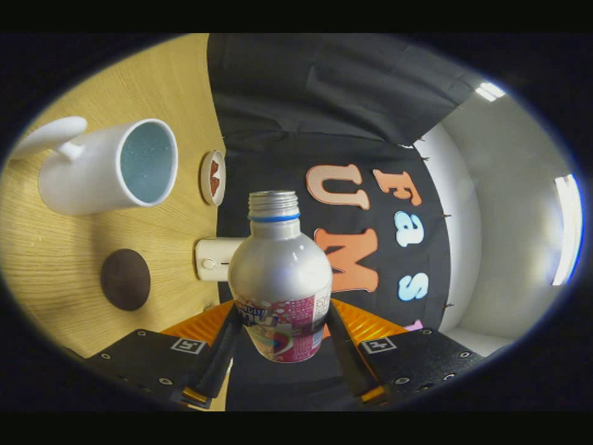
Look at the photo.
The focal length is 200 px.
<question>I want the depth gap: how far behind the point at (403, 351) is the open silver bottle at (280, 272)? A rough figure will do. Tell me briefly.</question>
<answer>Around 37 mm deeper.</answer>
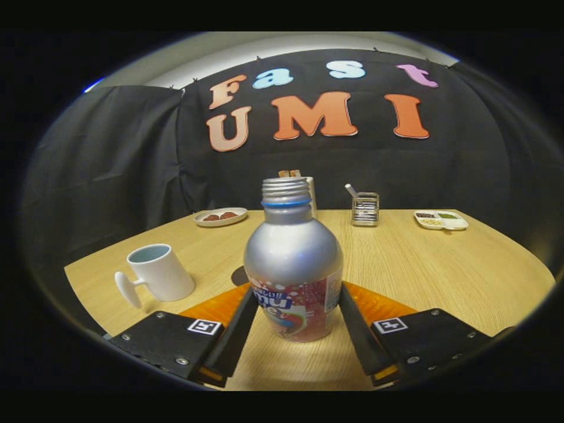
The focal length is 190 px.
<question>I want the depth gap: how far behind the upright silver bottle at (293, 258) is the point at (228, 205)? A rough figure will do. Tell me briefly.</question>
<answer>Around 951 mm deeper.</answer>
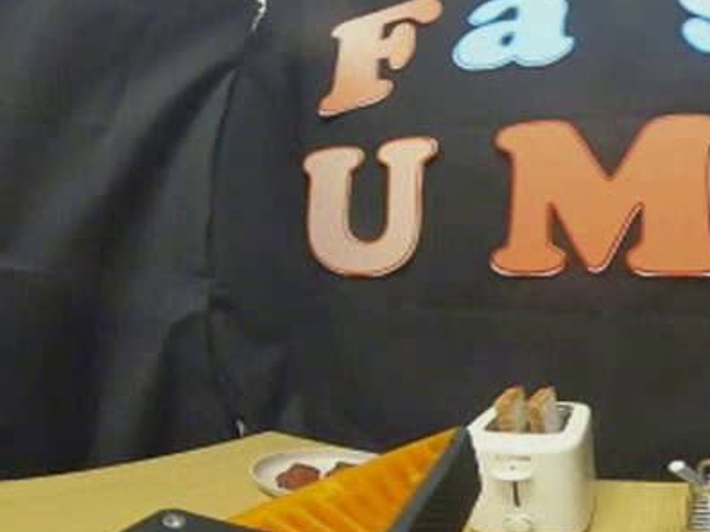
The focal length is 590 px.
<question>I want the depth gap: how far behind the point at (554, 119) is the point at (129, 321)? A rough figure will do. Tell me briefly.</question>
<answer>Around 220 mm deeper.</answer>
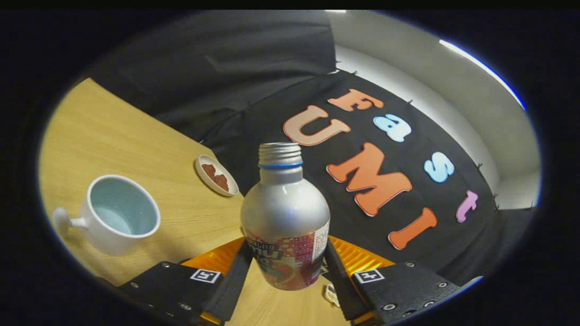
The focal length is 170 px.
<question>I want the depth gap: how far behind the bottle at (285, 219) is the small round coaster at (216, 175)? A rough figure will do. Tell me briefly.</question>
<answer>Around 487 mm deeper.</answer>
